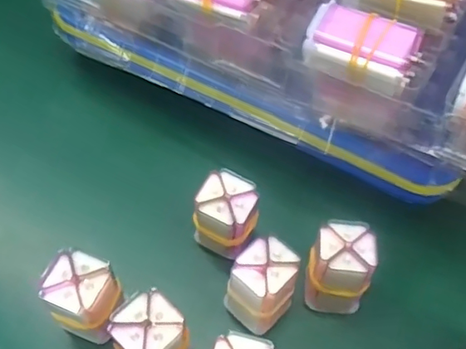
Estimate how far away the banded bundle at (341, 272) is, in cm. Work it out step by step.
Edge pixels: (341, 220), (341, 314)
Real size ≈ 5.7 cm
Size in pixels = 314 − 220 = 94 px
Focal length ≈ 550 px
Depth = focal length × real size / size in pixels = 550 × 5.7 / 94 = 33.4 cm
